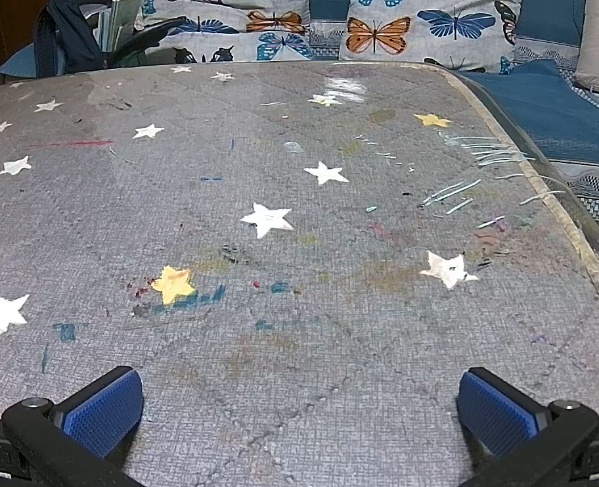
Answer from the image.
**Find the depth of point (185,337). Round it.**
17 cm, roughly.

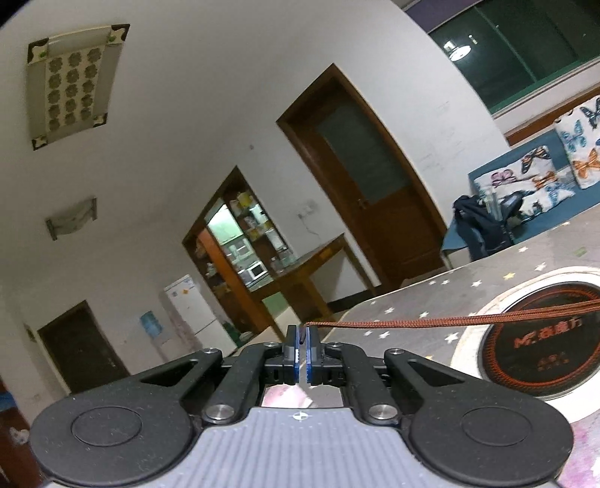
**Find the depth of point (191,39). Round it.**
148 cm, roughly.

